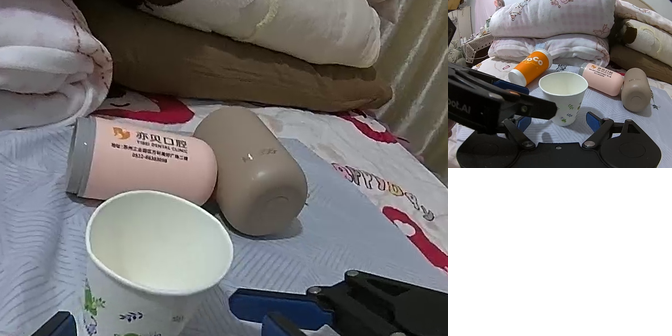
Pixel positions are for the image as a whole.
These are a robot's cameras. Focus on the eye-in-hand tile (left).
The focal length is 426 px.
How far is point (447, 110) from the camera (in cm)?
95.1
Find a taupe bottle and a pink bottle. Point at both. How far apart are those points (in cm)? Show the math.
Taupe bottle: pixel (256, 178), depth ≈ 31.1 cm
Pink bottle: pixel (143, 160), depth ≈ 30.0 cm
Offset across the image ≈ 8.5 cm
Depth offset = 31.1 - 30.0 = 1.1 cm
Distance = √(offset across the image² + depth offset²) = √(8.5² + 1.1²) = 8.6 cm
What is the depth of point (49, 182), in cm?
32.4
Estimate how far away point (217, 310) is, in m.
0.279
